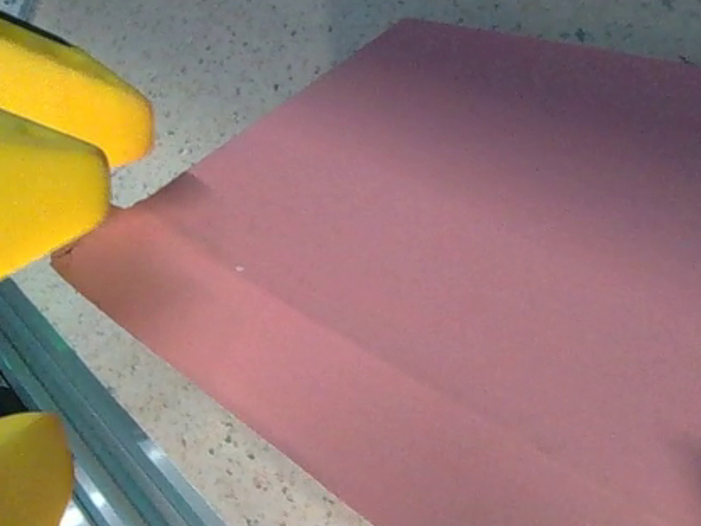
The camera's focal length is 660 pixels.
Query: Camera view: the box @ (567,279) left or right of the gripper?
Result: right
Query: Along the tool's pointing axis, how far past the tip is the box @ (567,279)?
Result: around 5.1 cm
